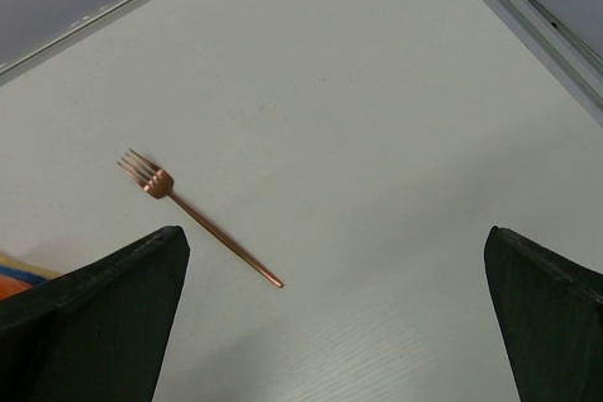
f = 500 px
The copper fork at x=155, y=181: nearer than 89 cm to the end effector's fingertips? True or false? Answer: true
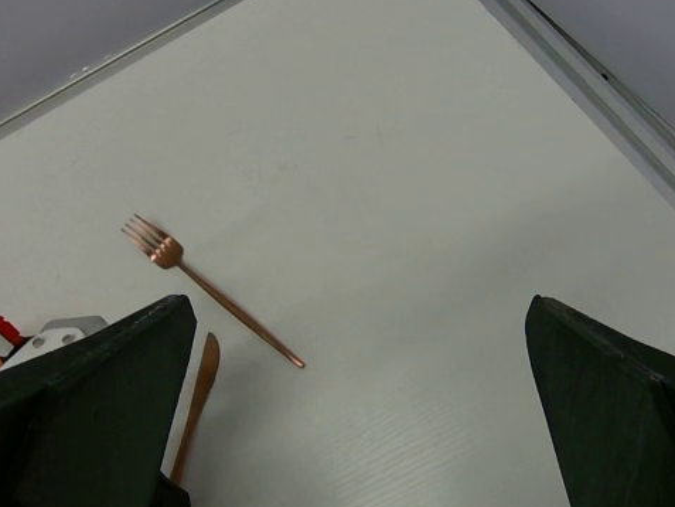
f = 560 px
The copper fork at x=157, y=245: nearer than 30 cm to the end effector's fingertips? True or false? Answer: false
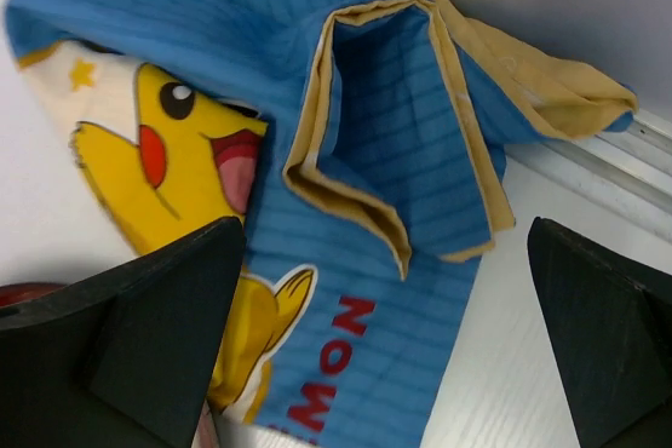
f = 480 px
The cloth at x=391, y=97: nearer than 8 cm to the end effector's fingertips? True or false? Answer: false
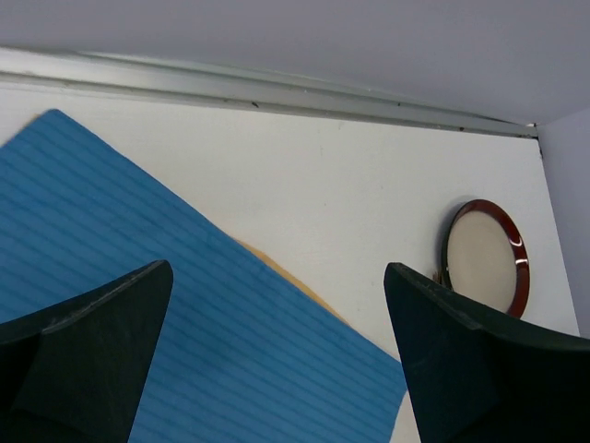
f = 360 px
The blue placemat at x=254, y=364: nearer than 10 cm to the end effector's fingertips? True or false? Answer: false
